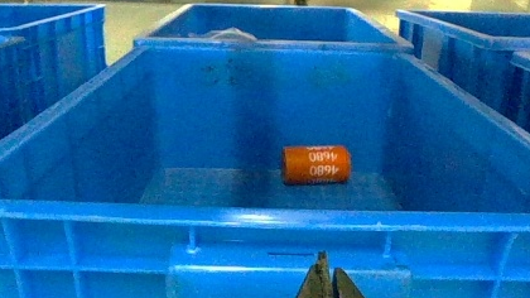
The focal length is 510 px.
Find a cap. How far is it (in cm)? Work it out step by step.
Pixel: (316, 162)
Edges: (282, 166), (351, 163)
Size in the image = sqrt((351 - 282)^2 + (166 - 163)^2) = 69 px
Real size ≈ 8.2 cm
Distance = focal length * real size / size in the image = 510 * 8.2 / 69 = 60.6 cm
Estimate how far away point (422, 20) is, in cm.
89.1
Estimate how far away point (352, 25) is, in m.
0.983
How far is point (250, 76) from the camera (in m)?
0.608
